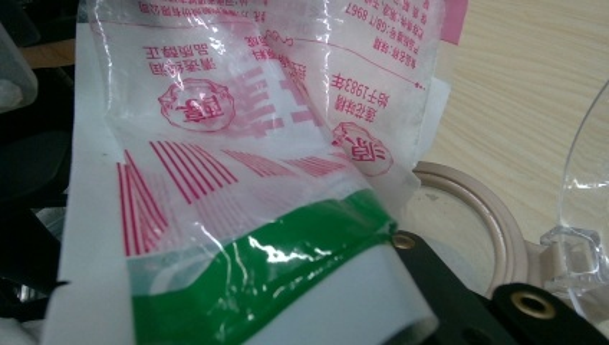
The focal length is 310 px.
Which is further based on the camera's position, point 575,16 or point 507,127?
point 575,16

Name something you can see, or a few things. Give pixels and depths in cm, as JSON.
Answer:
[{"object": "round beige-rimmed container", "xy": [496, 222], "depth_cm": 11.8}]

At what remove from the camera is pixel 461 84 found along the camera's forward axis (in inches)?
11.06

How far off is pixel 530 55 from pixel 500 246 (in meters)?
0.246

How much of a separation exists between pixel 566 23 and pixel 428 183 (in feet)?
0.918

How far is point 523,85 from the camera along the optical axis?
26.0cm

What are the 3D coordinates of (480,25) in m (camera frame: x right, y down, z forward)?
(0.181, -0.151, 0.318)

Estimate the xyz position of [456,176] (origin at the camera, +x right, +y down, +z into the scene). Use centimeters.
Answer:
(6.5, 0.2, 13.3)

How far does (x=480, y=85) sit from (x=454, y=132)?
0.059 metres

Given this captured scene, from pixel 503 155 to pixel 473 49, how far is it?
130 mm

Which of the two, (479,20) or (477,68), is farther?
(479,20)

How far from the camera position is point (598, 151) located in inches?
8.20

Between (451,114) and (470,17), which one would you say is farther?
(470,17)

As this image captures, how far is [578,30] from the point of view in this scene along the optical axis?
276 millimetres

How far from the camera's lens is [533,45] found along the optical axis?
0.283 m

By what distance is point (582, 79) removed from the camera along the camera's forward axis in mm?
247

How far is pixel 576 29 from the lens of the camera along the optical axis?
278 millimetres

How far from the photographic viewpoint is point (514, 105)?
252 mm
